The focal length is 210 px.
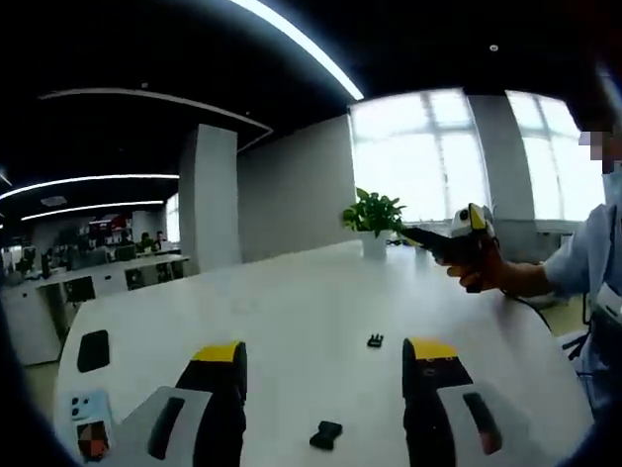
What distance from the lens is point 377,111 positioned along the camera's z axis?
2413 millimetres

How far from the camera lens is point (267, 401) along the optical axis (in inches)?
6.49

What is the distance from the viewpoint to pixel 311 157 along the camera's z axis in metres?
2.963

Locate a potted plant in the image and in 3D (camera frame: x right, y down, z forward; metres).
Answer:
[372,213], at (0.337, -0.114, 1.119)

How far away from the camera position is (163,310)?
1.402 ft

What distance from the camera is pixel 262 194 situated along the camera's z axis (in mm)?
3556

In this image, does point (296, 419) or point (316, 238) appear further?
point (316, 238)

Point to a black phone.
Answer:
(92, 350)

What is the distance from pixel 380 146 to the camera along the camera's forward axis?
2445 millimetres

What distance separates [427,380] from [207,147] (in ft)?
11.435

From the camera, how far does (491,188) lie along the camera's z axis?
5.396ft

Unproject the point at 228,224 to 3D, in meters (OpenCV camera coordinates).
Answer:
(-1.300, -0.160, 3.141)

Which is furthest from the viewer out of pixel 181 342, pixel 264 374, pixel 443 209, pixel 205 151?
pixel 205 151

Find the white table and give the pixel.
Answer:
(290, 304)

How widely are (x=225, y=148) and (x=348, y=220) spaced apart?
2853 mm

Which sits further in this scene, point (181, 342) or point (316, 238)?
point (316, 238)

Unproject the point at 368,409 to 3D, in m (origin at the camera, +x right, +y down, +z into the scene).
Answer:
(0.053, 0.167, 0.142)

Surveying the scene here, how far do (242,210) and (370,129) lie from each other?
2.680m

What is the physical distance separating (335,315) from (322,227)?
2.534 metres

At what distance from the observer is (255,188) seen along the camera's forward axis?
3650mm
